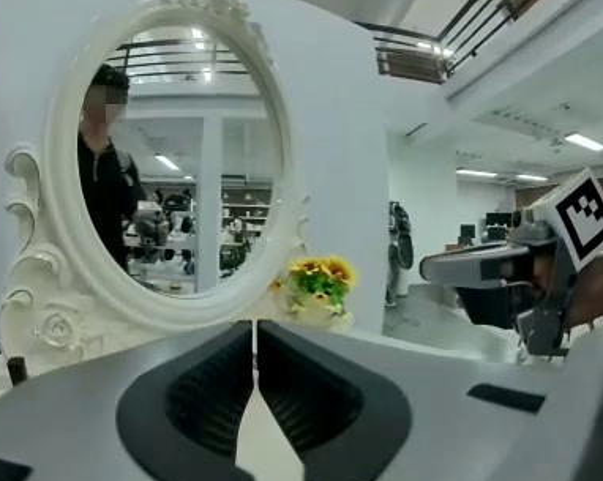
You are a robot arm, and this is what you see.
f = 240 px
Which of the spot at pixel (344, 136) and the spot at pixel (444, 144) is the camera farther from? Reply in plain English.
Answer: The spot at pixel (444, 144) is further.
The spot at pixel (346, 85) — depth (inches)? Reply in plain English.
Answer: I'd say 33.2 inches.
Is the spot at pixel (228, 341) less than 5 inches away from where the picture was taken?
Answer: yes
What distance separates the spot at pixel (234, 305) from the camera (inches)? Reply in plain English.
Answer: 17.8 inches.
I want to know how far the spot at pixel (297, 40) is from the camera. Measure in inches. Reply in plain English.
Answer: 30.5 inches from the camera.
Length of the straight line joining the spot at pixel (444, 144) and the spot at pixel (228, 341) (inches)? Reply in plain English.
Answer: I get 200.6 inches.
